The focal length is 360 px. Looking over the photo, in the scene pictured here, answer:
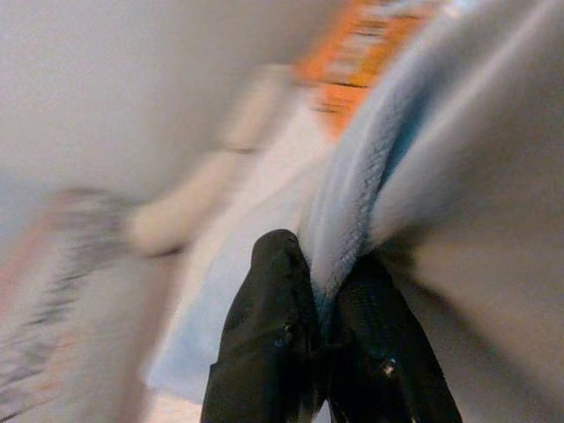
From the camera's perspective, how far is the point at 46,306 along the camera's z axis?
0.912 m

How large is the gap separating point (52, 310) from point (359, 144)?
1.072 metres

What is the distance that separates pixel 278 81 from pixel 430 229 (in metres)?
0.907

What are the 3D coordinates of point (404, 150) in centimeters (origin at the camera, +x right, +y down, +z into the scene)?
(2.2, -1.1, 6.5)

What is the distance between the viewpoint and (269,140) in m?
0.945

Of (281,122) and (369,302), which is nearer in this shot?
(369,302)

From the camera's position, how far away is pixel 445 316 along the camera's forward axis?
0.260ft

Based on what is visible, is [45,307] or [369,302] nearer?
[369,302]

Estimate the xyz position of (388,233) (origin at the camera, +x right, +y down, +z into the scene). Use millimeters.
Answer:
(21, 5, 70)

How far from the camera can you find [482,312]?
80mm

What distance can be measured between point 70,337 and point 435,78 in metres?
1.047

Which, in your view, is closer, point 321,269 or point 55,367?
point 321,269

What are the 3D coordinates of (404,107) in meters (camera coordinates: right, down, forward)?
(0.022, -0.018, 0.064)

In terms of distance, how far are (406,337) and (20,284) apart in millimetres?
1130

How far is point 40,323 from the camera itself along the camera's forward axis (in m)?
0.884

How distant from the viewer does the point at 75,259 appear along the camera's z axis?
102.1 cm

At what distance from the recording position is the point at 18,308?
0.890m

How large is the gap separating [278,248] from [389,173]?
1.03 inches

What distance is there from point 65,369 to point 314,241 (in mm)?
1001

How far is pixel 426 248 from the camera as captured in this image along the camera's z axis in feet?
0.243

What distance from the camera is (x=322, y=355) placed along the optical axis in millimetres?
62
